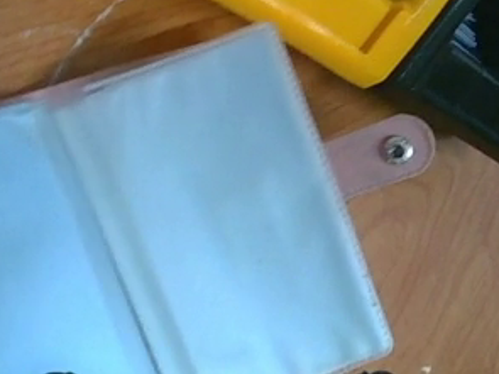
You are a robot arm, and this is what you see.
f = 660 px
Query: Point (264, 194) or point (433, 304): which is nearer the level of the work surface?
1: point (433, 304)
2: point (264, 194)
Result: 1
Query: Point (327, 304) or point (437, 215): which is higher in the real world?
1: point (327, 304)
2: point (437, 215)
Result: 1
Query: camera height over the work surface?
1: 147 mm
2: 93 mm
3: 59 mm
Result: 1
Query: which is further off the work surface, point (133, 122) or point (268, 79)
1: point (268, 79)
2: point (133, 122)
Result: 1
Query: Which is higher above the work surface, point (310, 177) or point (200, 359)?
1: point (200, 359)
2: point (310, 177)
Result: 2
